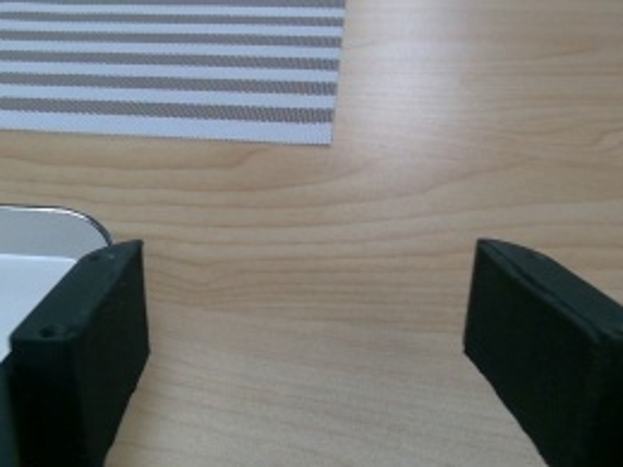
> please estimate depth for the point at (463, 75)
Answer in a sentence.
The distance from the camera to the point at (463, 75) is 0.271 meters.
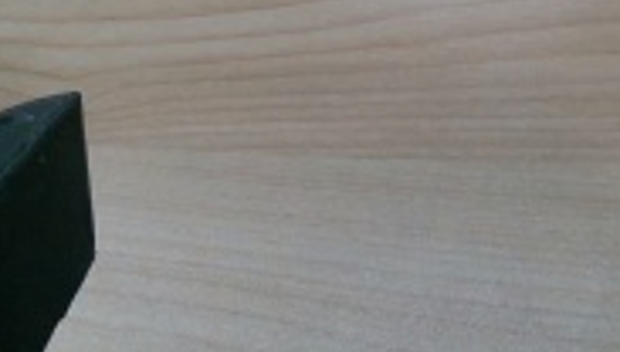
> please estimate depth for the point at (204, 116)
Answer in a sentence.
The distance from the camera to the point at (204, 116) is 0.175 meters.
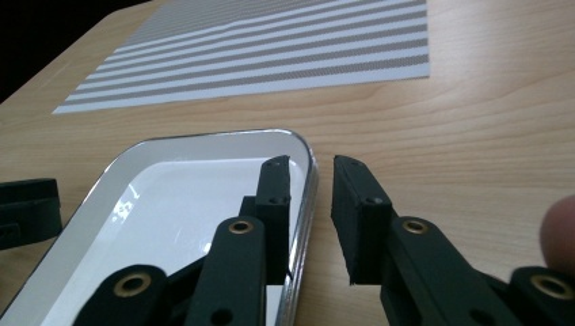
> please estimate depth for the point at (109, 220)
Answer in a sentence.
The distance from the camera to the point at (109, 220) is 0.198 meters.
